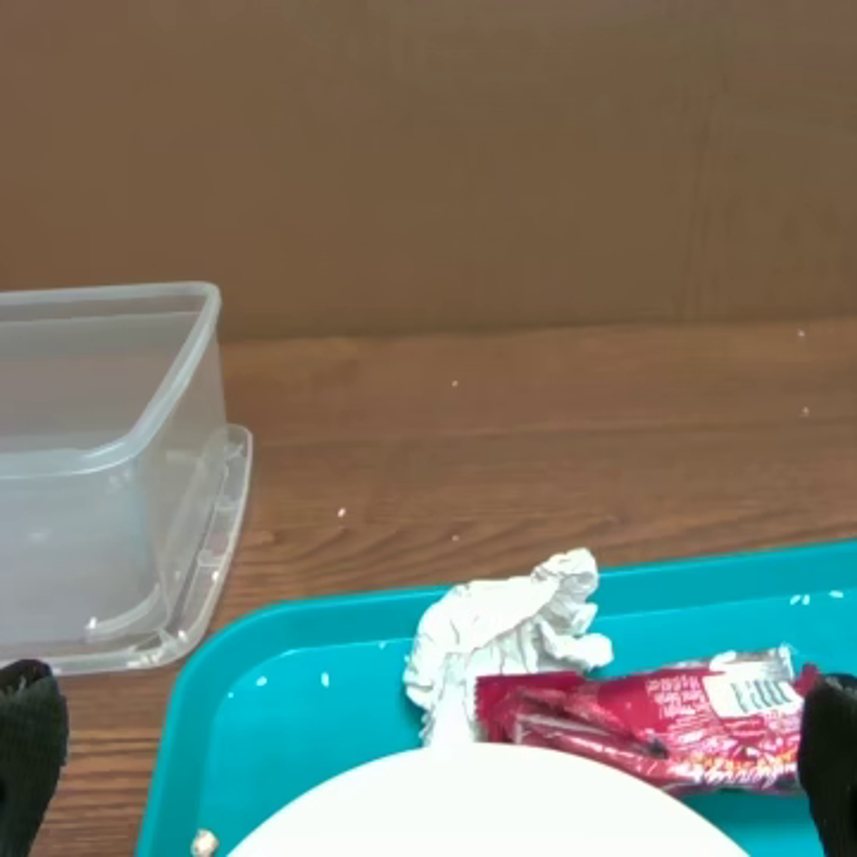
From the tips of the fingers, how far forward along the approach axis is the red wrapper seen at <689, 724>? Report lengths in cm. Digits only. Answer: 12.9
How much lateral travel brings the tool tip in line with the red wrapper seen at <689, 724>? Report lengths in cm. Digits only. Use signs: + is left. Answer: -9.1
